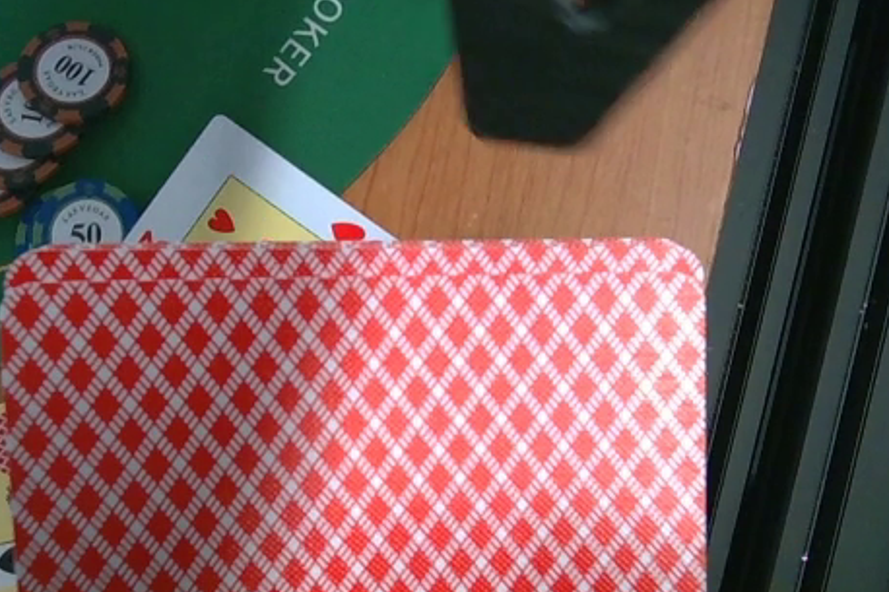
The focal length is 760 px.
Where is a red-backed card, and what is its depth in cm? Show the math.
Pixel: (358, 507)
Opposite edges: (15, 542), (702, 538)
Span in pixels = √((702 - 15)² + (542 - 538)²) = 687 px
True span ≈ 6.3 cm
Distance = focal length × true span / span in pixels = 760 × 6.3 / 687 = 7.0 cm
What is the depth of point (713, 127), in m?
0.265
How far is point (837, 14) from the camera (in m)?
0.272
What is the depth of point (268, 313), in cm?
6.8
